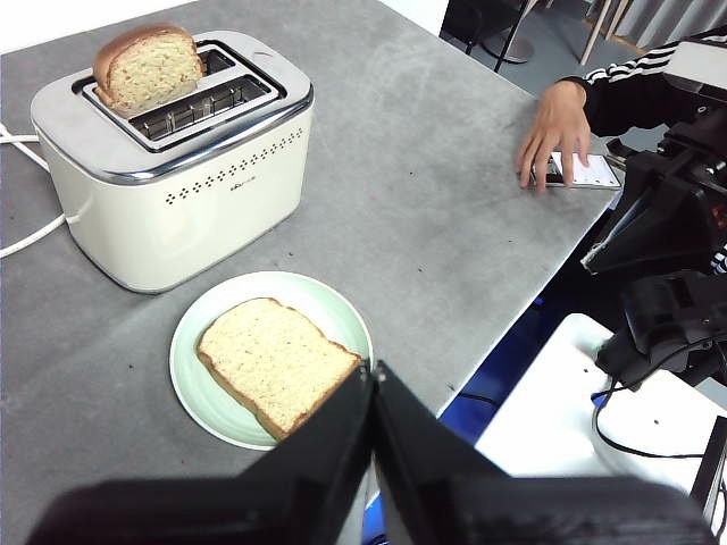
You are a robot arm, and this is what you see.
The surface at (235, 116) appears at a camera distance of 48 centimetres.
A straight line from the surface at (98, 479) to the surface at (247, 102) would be 36 centimetres long.
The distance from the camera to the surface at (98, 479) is 44 centimetres.
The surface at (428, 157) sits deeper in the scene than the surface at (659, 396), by 20 centimetres.
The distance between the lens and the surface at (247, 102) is 49 centimetres.
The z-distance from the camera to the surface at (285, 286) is 58 centimetres.
